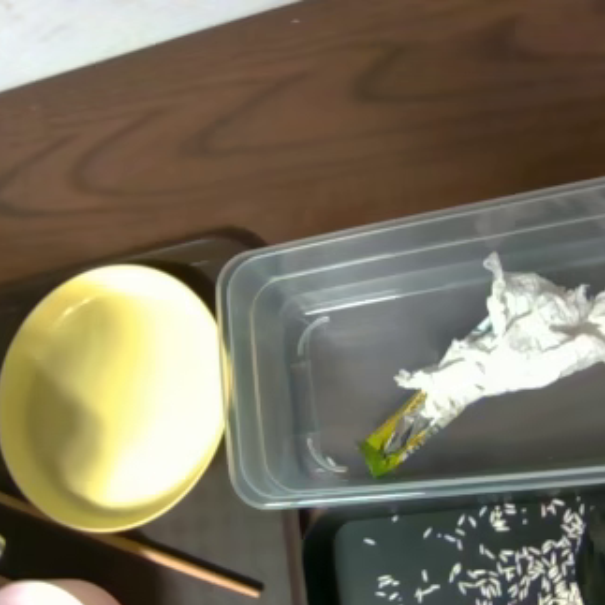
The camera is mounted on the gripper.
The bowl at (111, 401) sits 14.4 inches from the gripper's fingertips.
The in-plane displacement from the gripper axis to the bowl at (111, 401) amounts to 4.6 inches to the left and 6.1 inches down.
